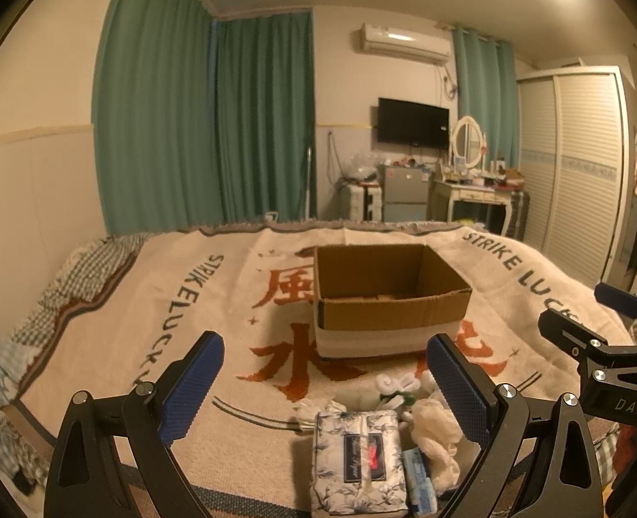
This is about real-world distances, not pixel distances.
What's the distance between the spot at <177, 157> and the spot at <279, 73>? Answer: 1.27 m
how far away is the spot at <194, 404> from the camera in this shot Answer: 0.08 m
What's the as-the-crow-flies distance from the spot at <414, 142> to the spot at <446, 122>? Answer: 0.41 m
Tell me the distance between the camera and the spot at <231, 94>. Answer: 1.97 m
